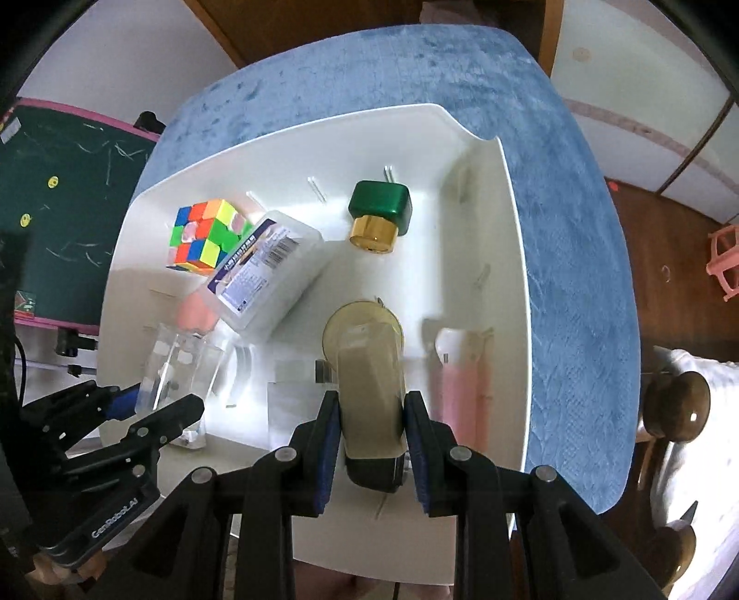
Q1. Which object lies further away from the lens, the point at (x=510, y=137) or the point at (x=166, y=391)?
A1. point at (x=510, y=137)

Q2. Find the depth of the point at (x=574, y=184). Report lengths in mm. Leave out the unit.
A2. 176

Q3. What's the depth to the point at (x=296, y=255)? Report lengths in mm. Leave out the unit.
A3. 179

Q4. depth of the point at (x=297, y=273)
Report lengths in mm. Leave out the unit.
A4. 183

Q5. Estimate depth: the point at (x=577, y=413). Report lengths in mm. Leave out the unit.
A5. 154

